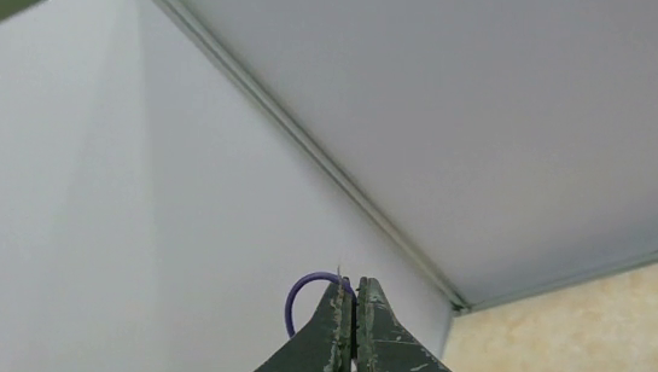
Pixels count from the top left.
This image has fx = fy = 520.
How much distance separates the camera from point (175, 21)?
Answer:
979 mm
Point (371, 68) — depth?
Answer:
901 mm
Where along the depth axis is point (589, 192), counting from the camera?
Answer:
870 mm
Give the 3D distance separating point (46, 246) and point (384, 288).
Answer:
616 mm
Tell me which of point (329, 0) and point (384, 288) sits nearer to the lens.
Answer:
point (329, 0)
Measure point (371, 68) to point (175, 21), straight line.
Answer:
370 mm
